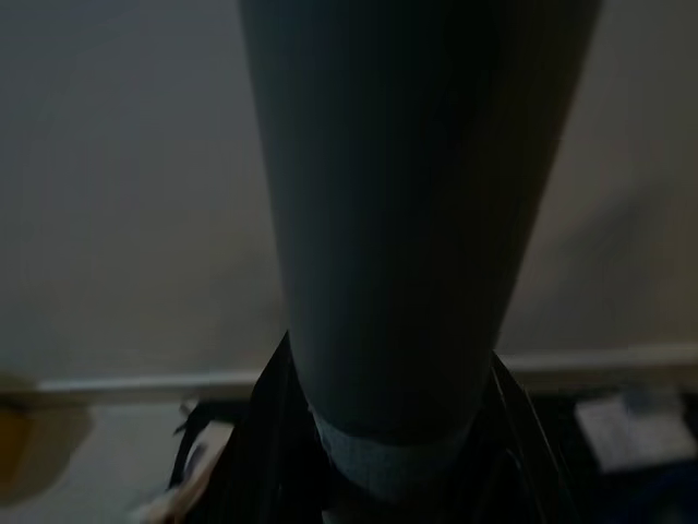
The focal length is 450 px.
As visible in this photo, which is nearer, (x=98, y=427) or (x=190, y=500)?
(x=190, y=500)

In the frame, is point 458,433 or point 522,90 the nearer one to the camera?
point 522,90

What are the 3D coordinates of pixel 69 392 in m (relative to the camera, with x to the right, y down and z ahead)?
(-0.548, 0.255, 0.852)

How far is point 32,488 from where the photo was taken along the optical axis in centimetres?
82.5

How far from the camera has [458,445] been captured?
66 mm

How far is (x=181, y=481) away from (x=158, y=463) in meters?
0.089

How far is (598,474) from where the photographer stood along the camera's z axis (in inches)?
23.47

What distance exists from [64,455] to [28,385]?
0.506 ft

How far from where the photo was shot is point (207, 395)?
0.807 meters

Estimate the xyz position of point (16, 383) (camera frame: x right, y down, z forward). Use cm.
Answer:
(-65.1, 23.8, 85.2)

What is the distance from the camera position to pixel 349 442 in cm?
6.1

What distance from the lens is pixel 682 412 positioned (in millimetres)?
614

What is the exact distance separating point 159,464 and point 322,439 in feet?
2.838

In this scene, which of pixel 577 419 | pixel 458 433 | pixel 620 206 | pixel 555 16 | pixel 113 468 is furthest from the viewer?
pixel 113 468

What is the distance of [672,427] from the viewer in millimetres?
605

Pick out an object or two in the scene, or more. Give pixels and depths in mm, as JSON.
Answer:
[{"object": "broom handle", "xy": [404, 218], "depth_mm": 47}]

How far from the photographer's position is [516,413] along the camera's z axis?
70mm
